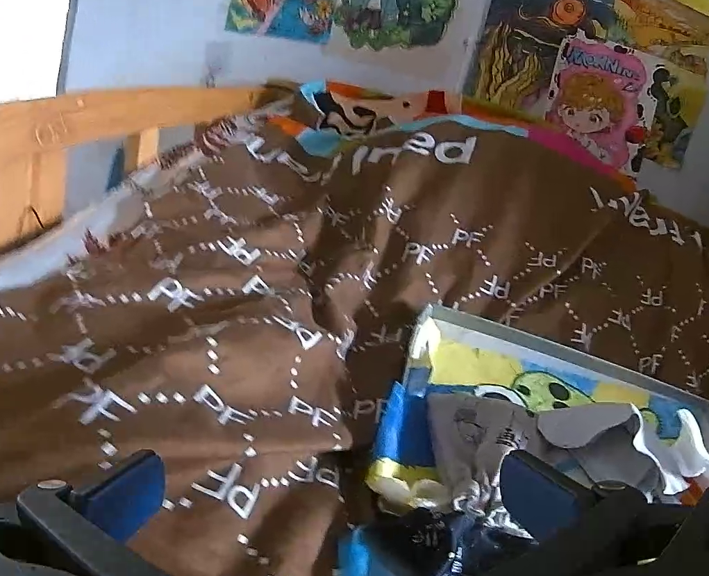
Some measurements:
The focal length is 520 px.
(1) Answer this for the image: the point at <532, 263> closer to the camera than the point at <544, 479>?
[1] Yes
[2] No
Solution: [2] No
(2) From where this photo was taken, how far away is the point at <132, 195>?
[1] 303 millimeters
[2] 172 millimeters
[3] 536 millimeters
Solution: [3] 536 millimeters
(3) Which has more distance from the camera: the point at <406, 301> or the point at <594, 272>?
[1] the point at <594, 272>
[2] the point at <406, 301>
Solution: [1] the point at <594, 272>
